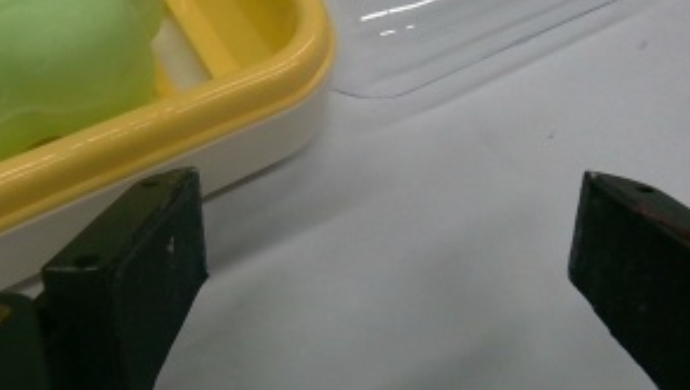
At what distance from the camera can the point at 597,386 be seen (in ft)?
0.515

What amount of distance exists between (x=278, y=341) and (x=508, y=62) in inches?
5.98

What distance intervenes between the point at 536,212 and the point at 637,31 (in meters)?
0.118

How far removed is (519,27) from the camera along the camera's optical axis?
232 millimetres

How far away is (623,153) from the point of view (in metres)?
0.198

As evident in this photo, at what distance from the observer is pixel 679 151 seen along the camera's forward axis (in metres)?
0.199

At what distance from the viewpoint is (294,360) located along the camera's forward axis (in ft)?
0.500

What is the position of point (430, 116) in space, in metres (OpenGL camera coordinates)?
(0.034, 0.032, -0.203)

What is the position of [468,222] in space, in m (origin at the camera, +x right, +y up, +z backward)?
(0.043, -0.009, -0.181)

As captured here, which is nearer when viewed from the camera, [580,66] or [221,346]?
[221,346]

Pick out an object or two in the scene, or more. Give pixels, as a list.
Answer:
- yellow soap dish (228, 81)

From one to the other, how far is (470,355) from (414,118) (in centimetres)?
9.1

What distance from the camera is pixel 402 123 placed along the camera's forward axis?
0.655ft

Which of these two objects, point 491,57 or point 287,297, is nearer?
point 287,297

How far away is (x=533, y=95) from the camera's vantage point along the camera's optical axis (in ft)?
0.696

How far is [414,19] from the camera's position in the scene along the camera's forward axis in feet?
0.752

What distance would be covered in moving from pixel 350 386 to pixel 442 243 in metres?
0.056
